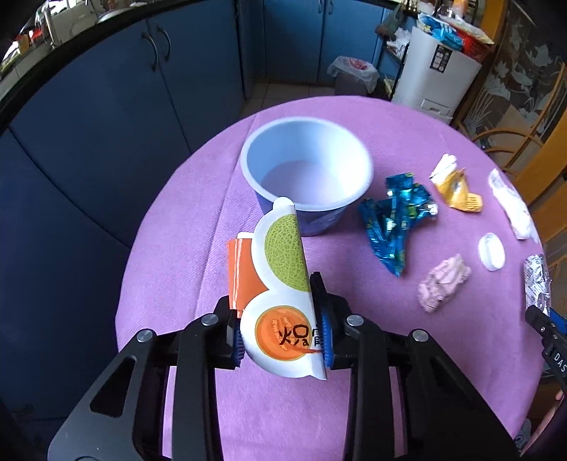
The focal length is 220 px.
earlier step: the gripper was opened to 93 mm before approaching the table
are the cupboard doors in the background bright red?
no, they're dark blue
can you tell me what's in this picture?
a black gripper is over a purple table with a round open container and several crumpled wrappers on it, in a room with cupboards behind.
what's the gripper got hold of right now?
a white, green and orange piece of packaging
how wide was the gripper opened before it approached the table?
it was opened to 93 mm.
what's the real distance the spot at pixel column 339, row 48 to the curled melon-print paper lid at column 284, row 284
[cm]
154.8 cm
